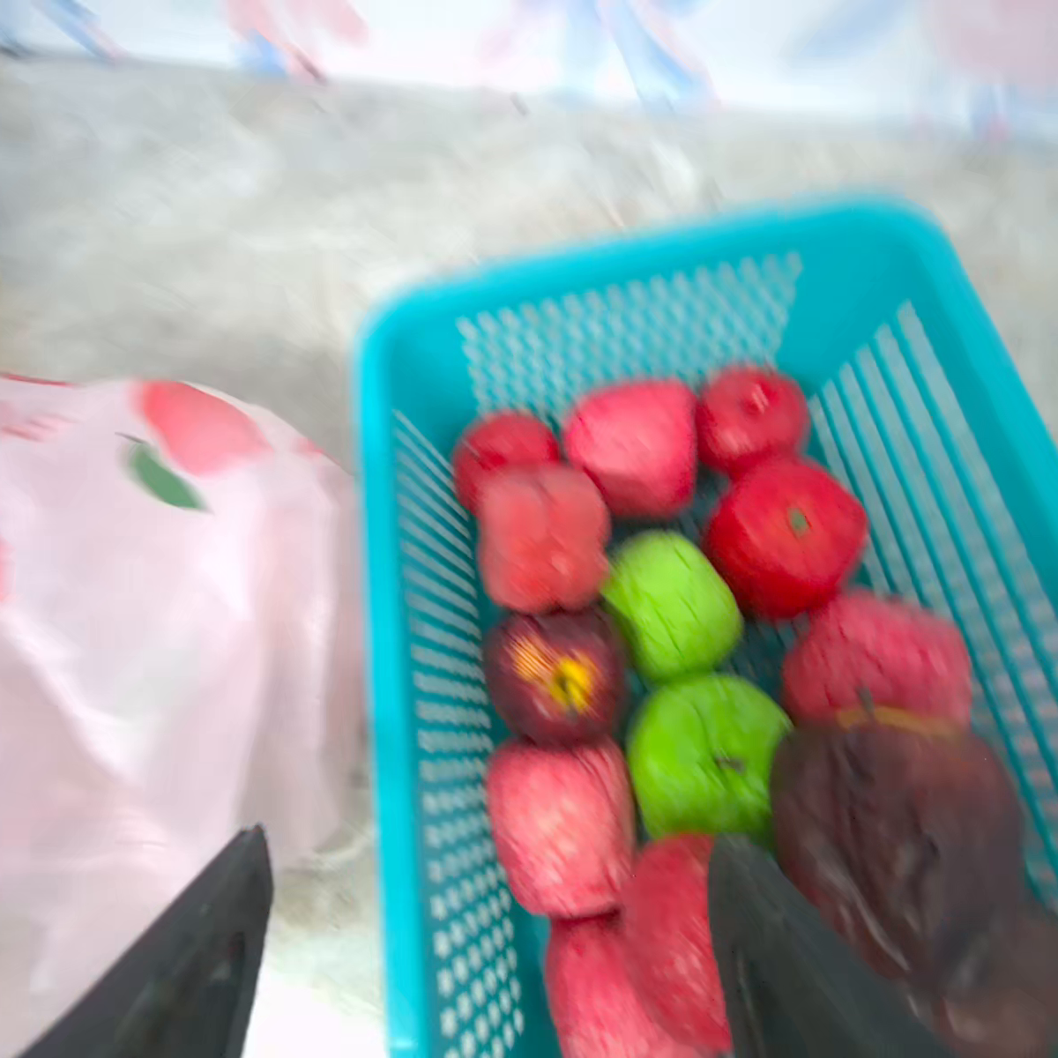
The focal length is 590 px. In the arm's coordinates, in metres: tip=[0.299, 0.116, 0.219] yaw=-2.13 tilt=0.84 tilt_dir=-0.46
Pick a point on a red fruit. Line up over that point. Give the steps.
Red fruit: pixel (787, 526)
Spot straight below the gripper: (544, 814)
Offset right in the image: about 0.109 m
Offset up in the image: about 0.111 m
Image right, in the arm's axes = (cos(yaw), sin(yaw)) = (cos(-2.13), sin(-2.13)) = (-0.531, -0.848)
Image up, in the arm's axes = (-sin(yaw), cos(yaw)) = (0.848, -0.531)
Move = offset right * image right + offset up * image up = 0.109 * (-0.531, -0.848) + 0.111 * (0.848, -0.531) = (0.036, -0.151) m
Goal = tip + move = (0.299, 0.116) + (0.036, -0.151) = (0.335, -0.035) m
Distance to move = sqrt(0.036^2 + (-0.151)^2) = 0.155 m
Lined up before the move (within 0.02 m)? 0.155 >= 0.02, so no
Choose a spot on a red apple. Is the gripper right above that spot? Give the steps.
Red apple: pixel (552, 655)
Spot straight below the gripper: (544, 814)
Offset right in the image: about 0.004 m
Offset up in the image: about 0.057 m
Image right, in the arm's axes = (cos(yaw), sin(yaw)) = (cos(-2.13), sin(-2.13)) = (-0.531, -0.848)
Image up, in the arm's axes = (-sin(yaw), cos(yaw)) = (0.848, -0.531)
Move = offset right * image right + offset up * image up = 0.004 * (-0.531, -0.848) + 0.057 * (0.848, -0.531) = (0.046, -0.034) m
Goal = tip + move = (0.299, 0.116) + (0.046, -0.034) = (0.345, 0.082) m
Distance to move = sqrt(0.046^2 + (-0.034)^2) = 0.057 m
Lined up (within 0.02 m)? 0.057 >= 0.02, so no
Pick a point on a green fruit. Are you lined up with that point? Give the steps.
Green fruit: pixel (670, 600)
Spot straight below the gripper: (544, 814)
Offset right in the image: about 0.056 m
Offset up in the image: about 0.081 m
Image right, in the arm's axes = (cos(yaw), sin(yaw)) = (cos(-2.13), sin(-2.13)) = (-0.531, -0.848)
Image up, in the arm's axes = (-sin(yaw), cos(yaw)) = (0.848, -0.531)
Move = offset right * image right + offset up * image up = 0.056 * (-0.531, -0.848) + 0.081 * (0.848, -0.531) = (0.039, -0.090) m
Goal = tip + move = (0.299, 0.116) + (0.039, -0.090) = (0.338, 0.026) m
Distance to move = sqrt(0.039^2 + (-0.090)^2) = 0.098 m
Lined up (within 0.02 m)? 0.098 >= 0.02, so no
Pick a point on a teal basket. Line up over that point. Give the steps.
Teal basket: pixel (834, 292)
Spot straight below the gripper: (544, 814)
Offset right in the image: about 0.143 m
Offset up in the image: about 0.218 m
Image right, in the arm's axes = (cos(yaw), sin(yaw)) = (cos(-2.13), sin(-2.13)) = (-0.531, -0.848)
Image up, in the arm's axes = (-sin(yaw), cos(yaw)) = (0.848, -0.531)
Move = offset right * image right + offset up * image up = 0.143 * (-0.531, -0.848) + 0.218 * (0.848, -0.531) = (0.109, -0.237) m
Goal = tip + move = (0.299, 0.116) + (0.109, -0.237) = (0.408, -0.121) m
Distance to move = sqrt(0.109^2 + (-0.237)^2) = 0.261 m
Lined up before the move (within 0.02 m)? 0.261 >= 0.02, so no
